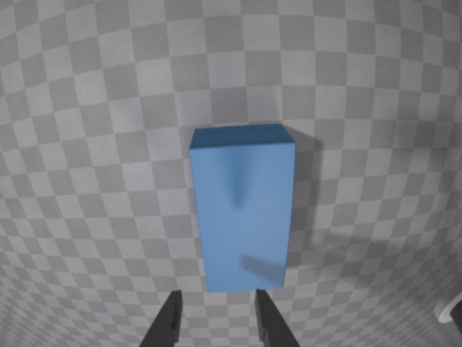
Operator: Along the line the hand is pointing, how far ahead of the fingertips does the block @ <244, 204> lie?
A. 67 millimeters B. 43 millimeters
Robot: B. 43 millimeters
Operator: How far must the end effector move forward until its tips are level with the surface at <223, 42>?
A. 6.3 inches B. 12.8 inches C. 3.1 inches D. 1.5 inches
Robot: C. 3.1 inches
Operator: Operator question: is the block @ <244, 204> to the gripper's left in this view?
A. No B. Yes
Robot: A. No
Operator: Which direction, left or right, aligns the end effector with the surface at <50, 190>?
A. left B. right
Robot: A. left
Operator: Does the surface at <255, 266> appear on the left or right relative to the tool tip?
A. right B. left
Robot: A. right
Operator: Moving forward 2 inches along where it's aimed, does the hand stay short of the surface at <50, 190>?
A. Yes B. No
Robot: A. Yes
